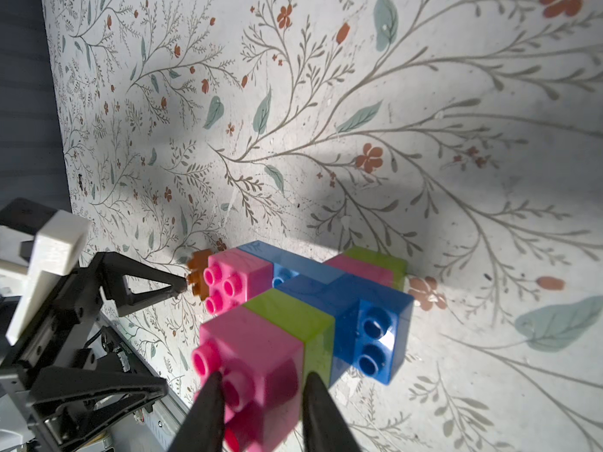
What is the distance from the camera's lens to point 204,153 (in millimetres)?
266

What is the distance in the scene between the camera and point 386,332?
118mm

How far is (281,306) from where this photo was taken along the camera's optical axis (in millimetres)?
113

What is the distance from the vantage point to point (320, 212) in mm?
198

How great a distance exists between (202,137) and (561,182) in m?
0.248

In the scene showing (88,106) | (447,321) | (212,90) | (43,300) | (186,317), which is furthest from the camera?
(88,106)

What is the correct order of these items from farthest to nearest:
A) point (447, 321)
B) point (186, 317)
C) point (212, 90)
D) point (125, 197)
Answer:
point (125, 197) > point (186, 317) > point (212, 90) > point (447, 321)

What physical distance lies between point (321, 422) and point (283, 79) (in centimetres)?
18.8

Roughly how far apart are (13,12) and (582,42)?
822 millimetres

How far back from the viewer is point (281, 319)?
0.343ft

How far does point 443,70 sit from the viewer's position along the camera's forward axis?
0.144 metres

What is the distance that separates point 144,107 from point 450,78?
319 millimetres

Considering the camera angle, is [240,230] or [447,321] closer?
[447,321]

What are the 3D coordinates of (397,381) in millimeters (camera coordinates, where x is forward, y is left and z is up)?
(186, -57, -89)

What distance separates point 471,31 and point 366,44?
0.162ft

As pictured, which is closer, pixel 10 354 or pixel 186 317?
pixel 10 354

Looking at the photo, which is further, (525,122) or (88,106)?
(88,106)

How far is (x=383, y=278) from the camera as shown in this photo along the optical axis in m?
0.147

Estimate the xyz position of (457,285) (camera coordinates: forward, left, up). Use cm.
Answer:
(15.6, -7.8, -2.8)

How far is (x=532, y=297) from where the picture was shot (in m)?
0.140

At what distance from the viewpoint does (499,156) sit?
138 mm

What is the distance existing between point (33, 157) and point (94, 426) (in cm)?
61.9

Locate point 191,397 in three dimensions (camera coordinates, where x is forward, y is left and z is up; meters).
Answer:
(0.367, 0.145, -0.210)
